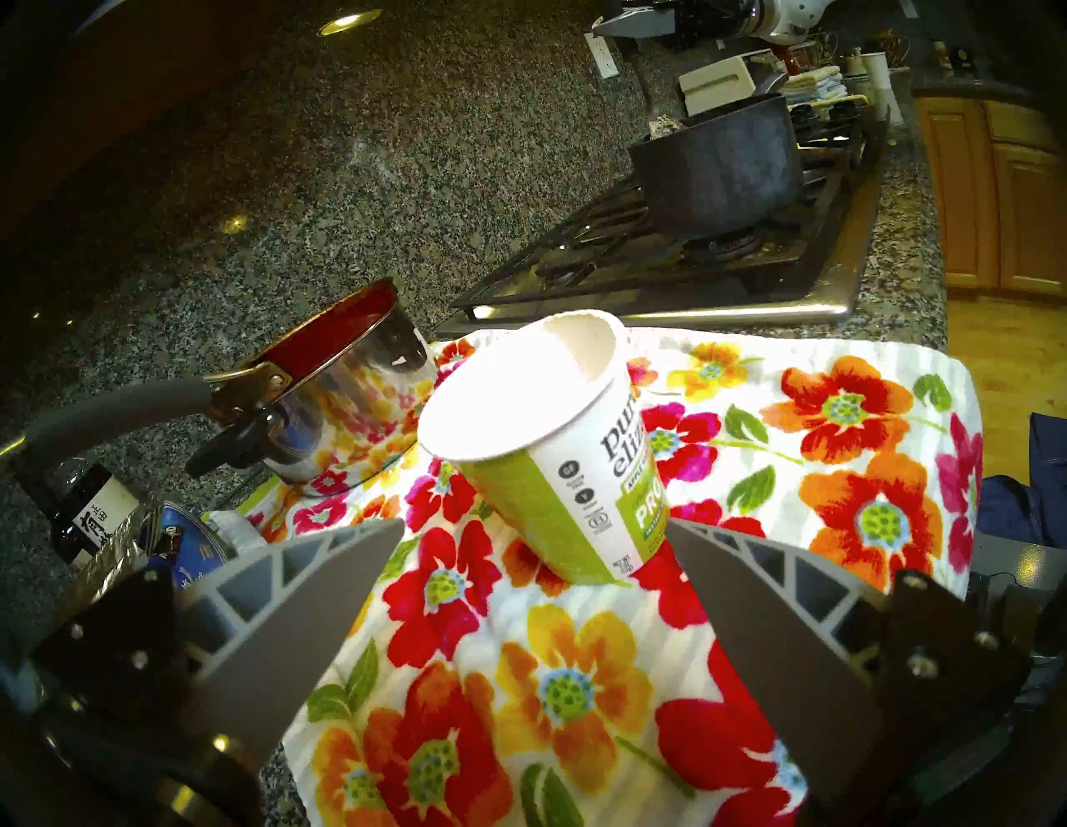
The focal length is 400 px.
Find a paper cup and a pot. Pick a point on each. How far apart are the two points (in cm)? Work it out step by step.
Paper cup: at (587, 472), depth ≈ 13.1 cm
Pot: at (720, 173), depth ≈ 29.9 cm
Offset across the image ≈ 25.0 cm
Depth offset = 29.9 − 13.1 = 16.8 cm
Total distance = √(offset across the image² + depth offset²) = √(25.0² + 16.8²) = 30.1 cm
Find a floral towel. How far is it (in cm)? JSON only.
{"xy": [490, 690], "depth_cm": 15.1}
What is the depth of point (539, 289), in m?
0.514
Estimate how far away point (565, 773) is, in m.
0.118
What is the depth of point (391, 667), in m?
0.180
